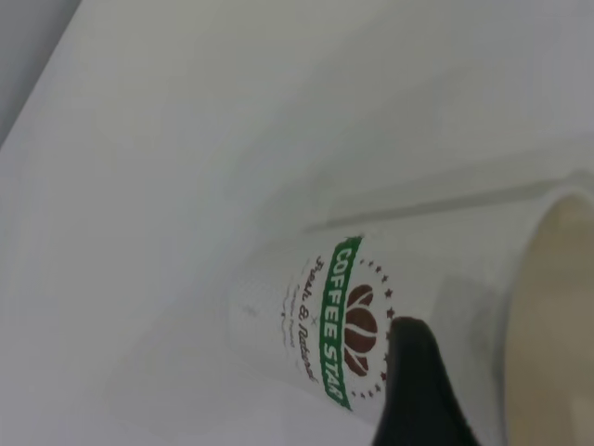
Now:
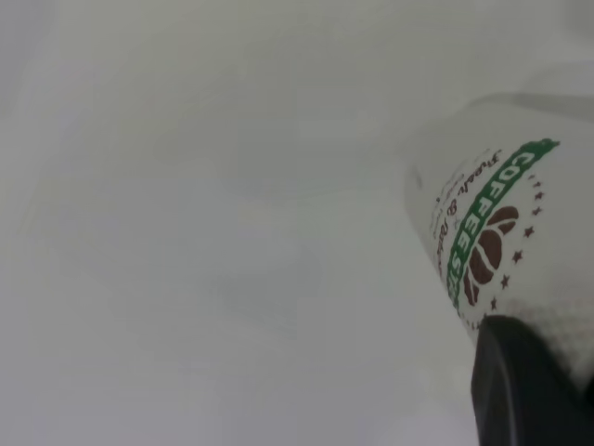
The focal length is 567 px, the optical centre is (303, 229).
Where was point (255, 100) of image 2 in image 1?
[155, 292]
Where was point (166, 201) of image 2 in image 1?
[109, 385]
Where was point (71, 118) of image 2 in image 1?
[39, 322]
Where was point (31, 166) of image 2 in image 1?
[17, 367]
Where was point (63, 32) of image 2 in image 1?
[28, 254]
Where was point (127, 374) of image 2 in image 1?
out of view
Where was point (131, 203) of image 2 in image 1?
[85, 390]
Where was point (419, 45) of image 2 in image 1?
[251, 234]
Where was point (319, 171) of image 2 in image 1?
[208, 345]
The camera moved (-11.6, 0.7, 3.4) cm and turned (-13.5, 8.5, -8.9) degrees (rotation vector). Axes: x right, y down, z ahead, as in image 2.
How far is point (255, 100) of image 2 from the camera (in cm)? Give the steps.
Same point in image 1: (155, 292)
Lens distortion: small
With the camera's turn undone = (155, 292) rotated by (13.5, -8.5, 8.9) degrees = (62, 126)
Shift in x = 62 - 255 = -193 px
Pixels from centre = 62 - 303 = -241 px
Depth = (focal length × move right - pixels from centre × move ahead) / shift = (567 × (-11.6) - (-241) × 3.4) / (-193) = (-6577.2 - (-819.4)) / (-193) = -5757.8 / (-193) = 29.8 cm
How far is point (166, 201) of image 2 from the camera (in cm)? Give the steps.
Same point in image 1: (109, 385)
Lens distortion: small
With the camera's turn undone = (109, 385) rotated by (13.5, -8.5, 8.9) degrees = (4, 214)
Shift in x = 4 - 166 = -162 px
Pixels from centre = 4 - 303 = -299 px
Depth = (focal length × move right - pixels from centre × move ahead) / shift = (567 × (-11.6) - (-299) × 3.4) / (-162) = (-6577.2 - (-1016.6)) / (-162) = -5560.6 / (-162) = 34.3 cm
